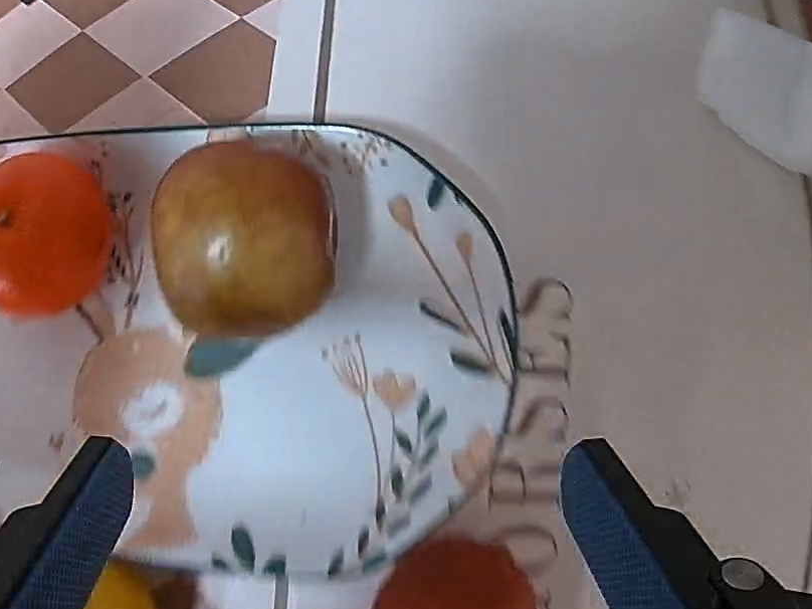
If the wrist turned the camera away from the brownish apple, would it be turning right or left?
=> Right
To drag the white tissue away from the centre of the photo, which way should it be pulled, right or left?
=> Right
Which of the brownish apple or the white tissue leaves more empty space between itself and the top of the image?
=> The brownish apple
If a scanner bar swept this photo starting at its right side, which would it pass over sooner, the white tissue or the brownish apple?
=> The white tissue
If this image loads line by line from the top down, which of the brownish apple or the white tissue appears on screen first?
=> The white tissue
